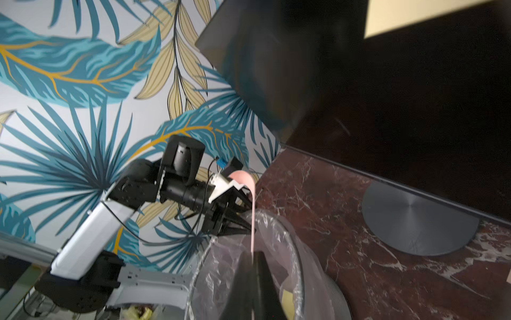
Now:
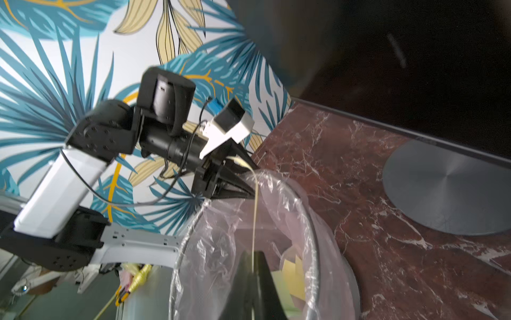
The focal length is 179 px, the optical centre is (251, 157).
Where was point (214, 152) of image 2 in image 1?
[220, 197]
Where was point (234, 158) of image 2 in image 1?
[235, 200]
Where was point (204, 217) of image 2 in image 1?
[211, 253]
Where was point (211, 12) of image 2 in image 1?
[212, 77]
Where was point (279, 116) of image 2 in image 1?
[273, 155]
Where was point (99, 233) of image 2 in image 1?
[116, 274]
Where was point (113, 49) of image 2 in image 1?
[132, 111]
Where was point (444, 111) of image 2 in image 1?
[382, 162]
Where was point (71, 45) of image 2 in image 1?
[99, 110]
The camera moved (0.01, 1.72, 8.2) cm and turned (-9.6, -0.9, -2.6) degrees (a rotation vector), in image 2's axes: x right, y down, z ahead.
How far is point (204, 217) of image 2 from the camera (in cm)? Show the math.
Match in image 1: (211, 253)
Lens distortion: small, but non-square pixels can throw off triangulation
Estimated depth ≈ 32.1 cm
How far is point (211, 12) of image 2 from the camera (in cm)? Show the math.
Match in image 1: (212, 77)
Lens distortion: small, but non-square pixels can throw off triangulation
Estimated depth ≈ 58.6 cm
